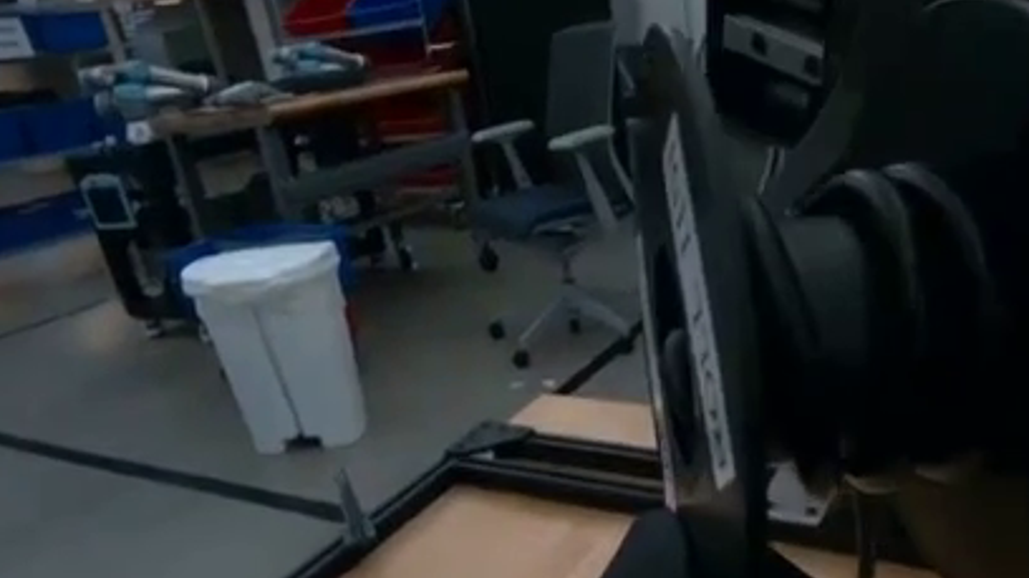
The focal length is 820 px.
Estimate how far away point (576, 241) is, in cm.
313.2
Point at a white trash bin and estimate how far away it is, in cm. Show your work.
Location: (266, 291)
Edge pixels: (221, 360), (348, 338)
Size in the image = sqrt((348 - 221)^2 + (360 - 338)^2) = 129 px
Physical size: about 38.1 cm
Depth = focal length * physical size / size in the image = 820 * 38.1 / 129 = 242.2 cm
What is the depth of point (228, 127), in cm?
320.4
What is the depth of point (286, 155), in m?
3.322
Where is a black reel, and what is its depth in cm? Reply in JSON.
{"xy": [916, 331], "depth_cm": 10.2}
